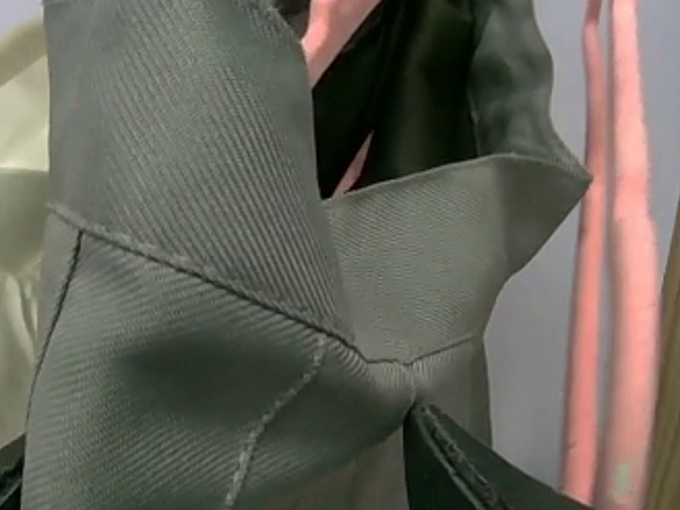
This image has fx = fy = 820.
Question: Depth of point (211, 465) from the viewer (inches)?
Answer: ~3.8 inches

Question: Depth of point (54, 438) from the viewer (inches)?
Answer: ~3.6 inches

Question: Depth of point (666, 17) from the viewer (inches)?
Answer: ~20.7 inches

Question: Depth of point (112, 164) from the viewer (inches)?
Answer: ~3.6 inches

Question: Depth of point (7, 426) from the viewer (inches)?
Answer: ~6.4 inches

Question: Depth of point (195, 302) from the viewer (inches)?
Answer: ~3.6 inches

